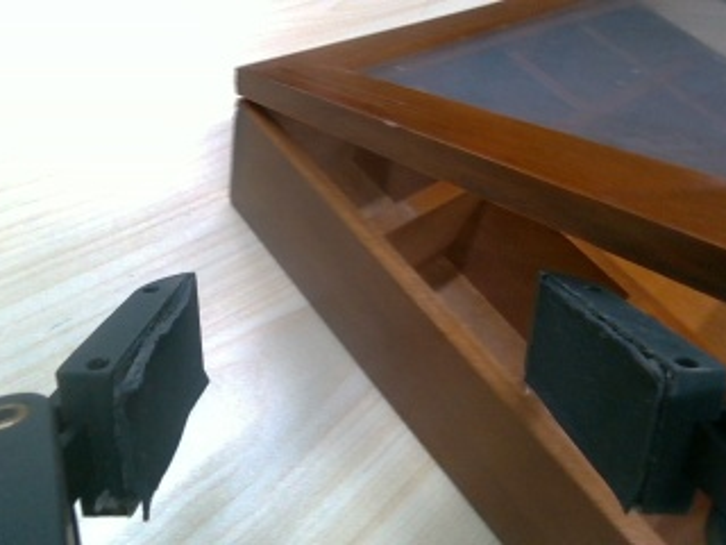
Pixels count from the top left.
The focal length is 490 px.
Query: Depth ordering question: the spot at (137, 437) in front of the box seen at (348, 307) relative to the camera? Write 1 for yes and 0 for no.
Result: 1
Query: Estimate the camera's range to the spot at (96, 403). Measure in centimetres. A rough figure will do.
Result: 6
Query: distance camera the spot at (711, 425)
Measure in centimetres. A rough figure will do.
Result: 7
Query: which is nearer, the spot at (123, 482) or the spot at (547, 316)
Result: spot at (123, 482)
Query: How far are the spot at (711, 425) and the box seen at (348, 307) from each other? Measure in centimetres. A rough figure will do.
Result: 12
Query: As seen in the photo, which lies farther from the camera: the spot at (228, 144) or the spot at (368, 350)?
Result: spot at (228, 144)
